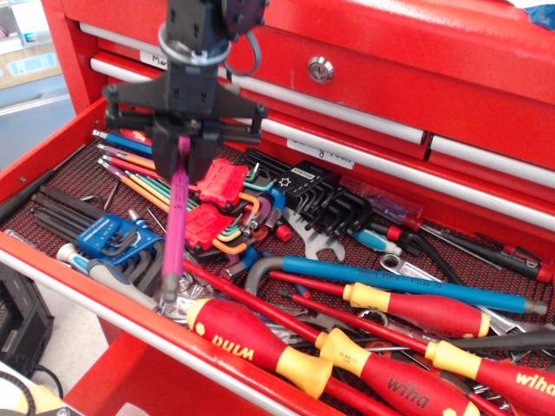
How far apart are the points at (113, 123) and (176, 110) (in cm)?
4.5
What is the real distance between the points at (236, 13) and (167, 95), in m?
0.069
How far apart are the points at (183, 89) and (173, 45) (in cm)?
3.0
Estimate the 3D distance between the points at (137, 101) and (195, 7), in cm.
7.6
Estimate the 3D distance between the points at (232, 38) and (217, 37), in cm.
0.9
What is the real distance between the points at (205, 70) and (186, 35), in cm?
2.3
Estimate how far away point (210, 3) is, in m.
0.260
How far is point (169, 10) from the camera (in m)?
0.278
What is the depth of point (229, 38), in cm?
28.2
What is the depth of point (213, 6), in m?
0.262
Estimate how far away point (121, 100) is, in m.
0.316
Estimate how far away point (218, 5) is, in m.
0.266
